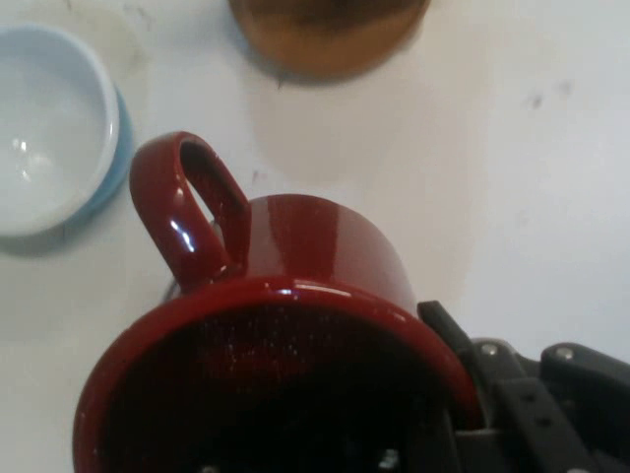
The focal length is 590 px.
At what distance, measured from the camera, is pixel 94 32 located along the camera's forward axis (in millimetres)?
461

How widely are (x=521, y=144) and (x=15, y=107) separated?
35.8cm

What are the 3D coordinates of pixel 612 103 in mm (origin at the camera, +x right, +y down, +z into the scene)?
(195, -86, 394)

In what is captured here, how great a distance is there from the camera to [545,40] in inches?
15.93

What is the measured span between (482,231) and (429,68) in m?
0.119

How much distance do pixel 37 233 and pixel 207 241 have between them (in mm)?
348

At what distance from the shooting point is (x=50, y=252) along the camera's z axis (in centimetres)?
45.6

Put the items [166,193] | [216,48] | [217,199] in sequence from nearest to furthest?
[166,193]
[217,199]
[216,48]

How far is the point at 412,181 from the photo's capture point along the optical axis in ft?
1.354

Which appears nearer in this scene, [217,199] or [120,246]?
[217,199]

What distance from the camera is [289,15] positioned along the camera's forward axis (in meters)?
0.415

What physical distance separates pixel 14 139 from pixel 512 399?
1.419 feet

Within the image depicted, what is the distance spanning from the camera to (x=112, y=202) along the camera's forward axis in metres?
0.450

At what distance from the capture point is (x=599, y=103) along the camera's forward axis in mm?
396

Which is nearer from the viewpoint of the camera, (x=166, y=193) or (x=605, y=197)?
(x=166, y=193)

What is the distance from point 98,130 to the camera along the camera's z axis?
0.438m

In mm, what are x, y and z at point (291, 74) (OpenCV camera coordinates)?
(-17, -117, 432)
